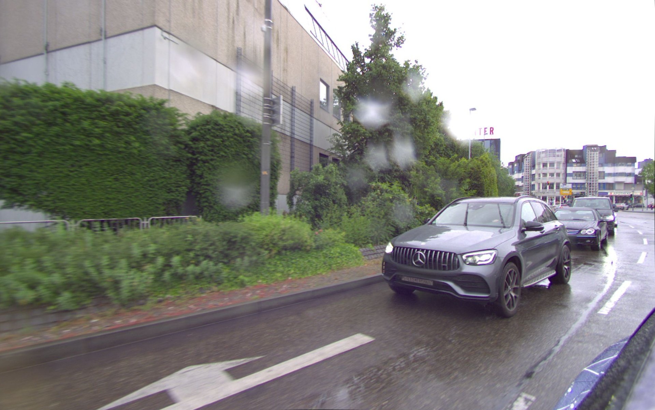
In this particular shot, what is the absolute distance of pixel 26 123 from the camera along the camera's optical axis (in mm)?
7120

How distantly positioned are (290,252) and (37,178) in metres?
5.65

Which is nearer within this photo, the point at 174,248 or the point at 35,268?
the point at 35,268

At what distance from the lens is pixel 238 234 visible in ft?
18.7

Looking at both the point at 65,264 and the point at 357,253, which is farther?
the point at 357,253

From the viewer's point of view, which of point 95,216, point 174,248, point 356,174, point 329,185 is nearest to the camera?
point 174,248

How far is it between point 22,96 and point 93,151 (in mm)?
1636

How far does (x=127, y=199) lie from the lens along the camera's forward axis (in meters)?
8.41

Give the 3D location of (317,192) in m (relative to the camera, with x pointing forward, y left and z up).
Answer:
(15.81, 0.27, 0.37)

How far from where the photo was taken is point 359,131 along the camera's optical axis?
17.0 meters

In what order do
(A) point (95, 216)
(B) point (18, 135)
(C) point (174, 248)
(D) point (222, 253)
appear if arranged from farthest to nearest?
1. (A) point (95, 216)
2. (B) point (18, 135)
3. (D) point (222, 253)
4. (C) point (174, 248)

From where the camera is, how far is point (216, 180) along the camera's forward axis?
9883 mm

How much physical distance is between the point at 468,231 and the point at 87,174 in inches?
319

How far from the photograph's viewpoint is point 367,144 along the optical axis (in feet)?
60.4

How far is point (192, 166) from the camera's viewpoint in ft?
32.0

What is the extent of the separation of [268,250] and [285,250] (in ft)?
1.15

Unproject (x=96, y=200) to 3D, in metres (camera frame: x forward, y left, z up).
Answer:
(7.96, 5.34, 0.02)

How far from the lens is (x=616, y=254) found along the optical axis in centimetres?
1003

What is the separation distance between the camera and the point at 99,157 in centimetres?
794

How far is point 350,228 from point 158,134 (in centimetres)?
553

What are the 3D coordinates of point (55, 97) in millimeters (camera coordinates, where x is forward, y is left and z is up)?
(7433, 5873, 2175)

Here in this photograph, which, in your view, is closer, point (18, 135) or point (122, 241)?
point (122, 241)

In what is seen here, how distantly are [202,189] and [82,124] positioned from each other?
321 centimetres
